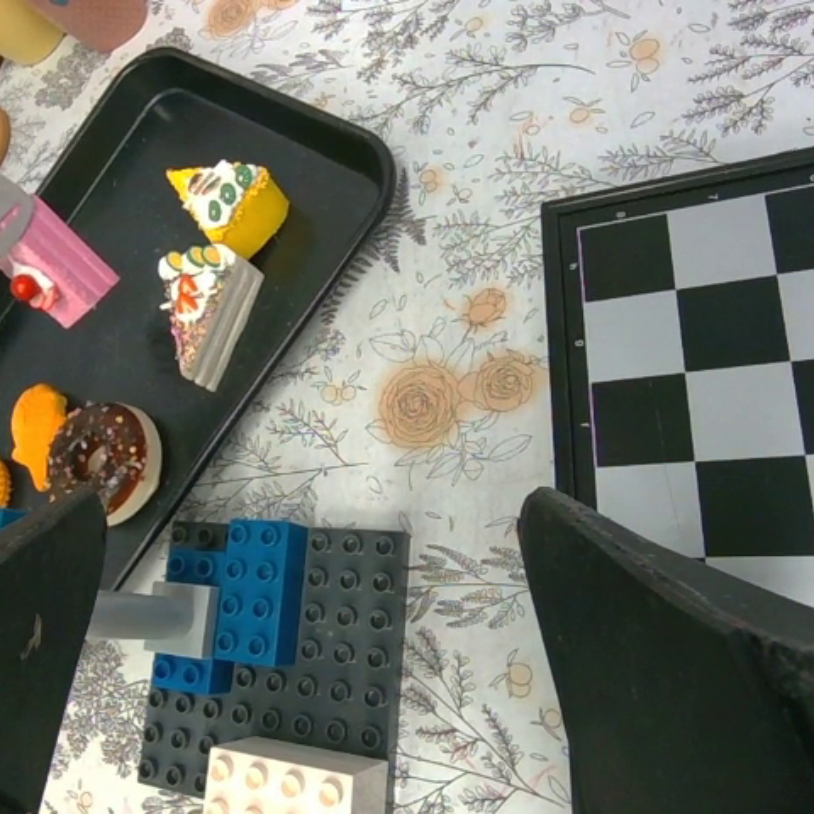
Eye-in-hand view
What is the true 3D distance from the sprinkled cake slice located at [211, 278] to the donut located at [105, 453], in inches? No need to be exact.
Approximately 4 in.
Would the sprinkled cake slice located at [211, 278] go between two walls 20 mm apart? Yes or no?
No.
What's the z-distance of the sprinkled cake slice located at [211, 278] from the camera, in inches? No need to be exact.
That's 15 in.
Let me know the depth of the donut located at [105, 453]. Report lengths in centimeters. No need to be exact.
Estimated at 39 cm.
